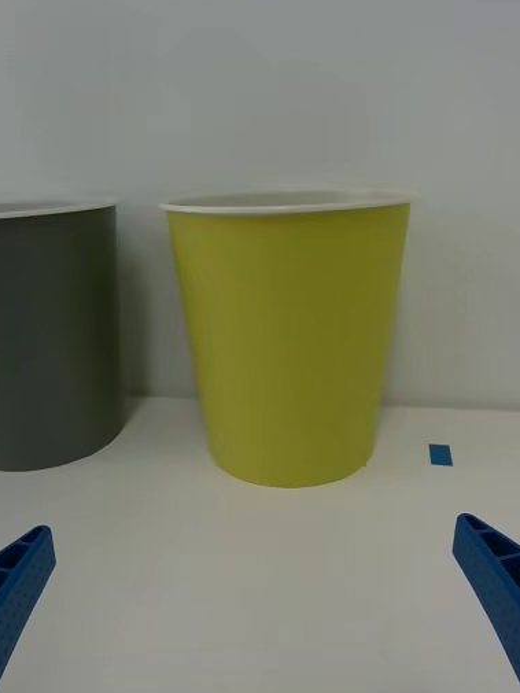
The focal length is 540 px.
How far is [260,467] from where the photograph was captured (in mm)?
455

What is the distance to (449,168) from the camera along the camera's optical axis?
0.520 m

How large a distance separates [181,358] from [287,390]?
9.58 inches

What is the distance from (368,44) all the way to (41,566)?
505 mm

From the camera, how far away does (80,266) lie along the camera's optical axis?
45.8 cm

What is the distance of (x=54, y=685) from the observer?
280 millimetres

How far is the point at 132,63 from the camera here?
0.527 meters

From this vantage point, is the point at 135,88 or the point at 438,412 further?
the point at 438,412

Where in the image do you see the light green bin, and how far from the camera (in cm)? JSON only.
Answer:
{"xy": [291, 339], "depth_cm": 40.5}

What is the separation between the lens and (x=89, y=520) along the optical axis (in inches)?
16.60

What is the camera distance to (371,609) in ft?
1.071

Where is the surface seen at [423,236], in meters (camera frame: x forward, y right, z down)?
(0.546, 0.163, -0.109)

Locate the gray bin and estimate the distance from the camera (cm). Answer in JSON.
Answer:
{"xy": [25, 330], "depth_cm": 44.9}

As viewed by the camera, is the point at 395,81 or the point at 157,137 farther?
the point at 157,137

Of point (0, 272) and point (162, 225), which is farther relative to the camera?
point (162, 225)

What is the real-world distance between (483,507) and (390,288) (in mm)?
190

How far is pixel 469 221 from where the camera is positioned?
53.5cm

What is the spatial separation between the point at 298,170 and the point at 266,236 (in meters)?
0.198

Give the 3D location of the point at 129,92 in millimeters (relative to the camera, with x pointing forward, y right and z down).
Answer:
(538, -128, -248)
